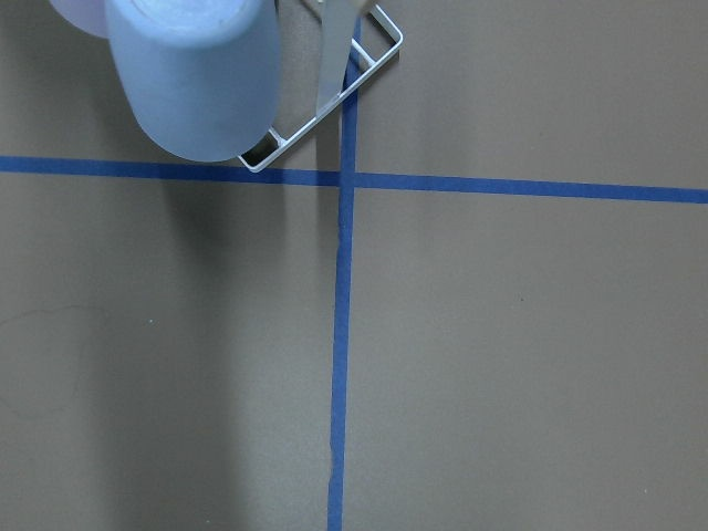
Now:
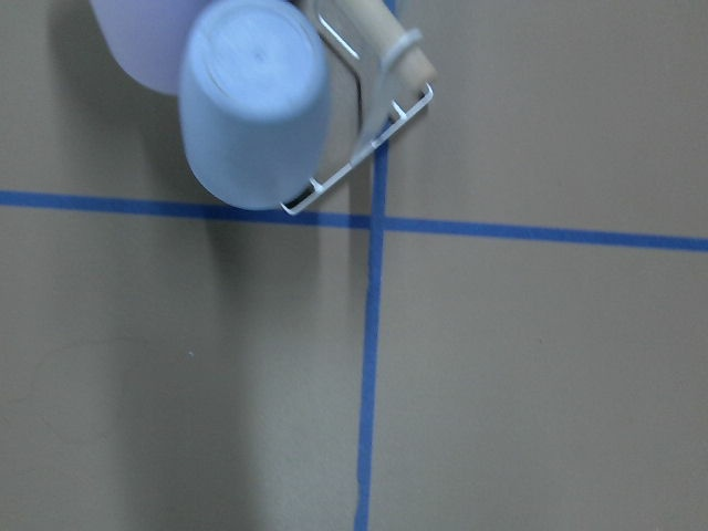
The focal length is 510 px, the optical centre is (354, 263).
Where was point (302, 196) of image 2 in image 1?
[264, 150]
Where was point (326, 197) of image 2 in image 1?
[292, 153]
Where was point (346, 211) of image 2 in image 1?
[313, 168]
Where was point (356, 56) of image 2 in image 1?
[321, 1]
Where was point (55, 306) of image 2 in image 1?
[6, 275]
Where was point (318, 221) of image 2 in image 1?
[283, 179]
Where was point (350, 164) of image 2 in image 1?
[316, 117]
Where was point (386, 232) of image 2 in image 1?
[357, 189]
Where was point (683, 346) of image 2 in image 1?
[669, 304]
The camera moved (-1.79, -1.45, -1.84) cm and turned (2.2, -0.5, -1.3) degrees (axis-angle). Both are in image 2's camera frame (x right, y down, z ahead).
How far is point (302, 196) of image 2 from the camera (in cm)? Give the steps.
In image 1: (264, 150)
Lens distortion: small
Corrected for the turn = (264, 150) rotated by (-2.2, 0.5, 1.3) degrees = (272, 169)
Parallax in x = 272 − 302 = -30 px
Pixels from centre = 272 − 354 = -82 px
Depth = (focal length × move right − pixels from centre × move ahead) / parallax = (510 × (-1.79) − (-82) × (-1.84)) / (-30) = (-912.9 − 150.88) / (-30) = -1063.78 / (-30) = 35.5 cm
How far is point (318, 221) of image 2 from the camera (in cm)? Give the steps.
In image 1: (283, 179)
Lens distortion: small
Corrected for the turn = (283, 179) rotated by (-2.2, 0.5, 1.3) degrees = (290, 198)
Parallax in x = 290 − 318 = -28 px
Pixels from centre = 290 − 354 = -64 px
Depth = (focal length × move right − pixels from centre × move ahead) / parallax = (510 × (-1.79) − (-64) × (-1.84)) / (-28) = (-912.9 − 117.76) / (-28) = -1030.66 / (-28) = 36.8 cm
